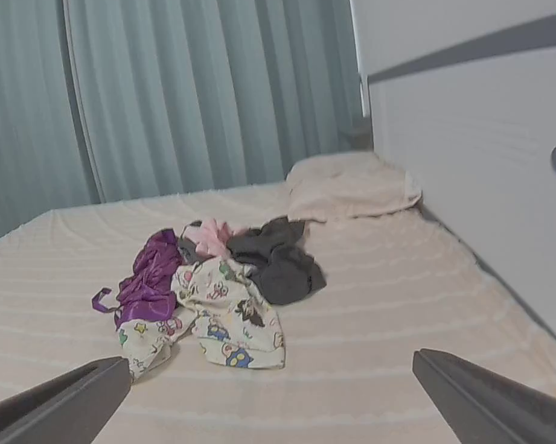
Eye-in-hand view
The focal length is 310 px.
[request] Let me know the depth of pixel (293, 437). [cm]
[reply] 34
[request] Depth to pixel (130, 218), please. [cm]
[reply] 131
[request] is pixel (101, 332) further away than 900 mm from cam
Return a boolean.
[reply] False
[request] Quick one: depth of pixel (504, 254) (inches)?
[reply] 20
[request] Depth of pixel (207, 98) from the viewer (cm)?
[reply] 168
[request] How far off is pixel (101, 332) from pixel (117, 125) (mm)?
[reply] 1581
